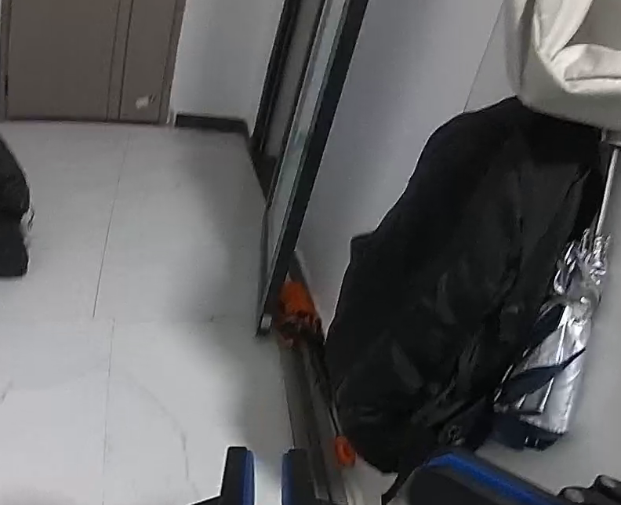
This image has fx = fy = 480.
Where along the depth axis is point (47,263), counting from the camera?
46.4 inches
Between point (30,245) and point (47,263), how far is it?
4.5 inches
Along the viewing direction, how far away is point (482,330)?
17.4 inches
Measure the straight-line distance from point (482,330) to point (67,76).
88.6 inches
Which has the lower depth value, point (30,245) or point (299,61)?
Point (30,245)
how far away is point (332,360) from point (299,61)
56.8 inches
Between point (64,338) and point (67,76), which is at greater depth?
Point (67,76)
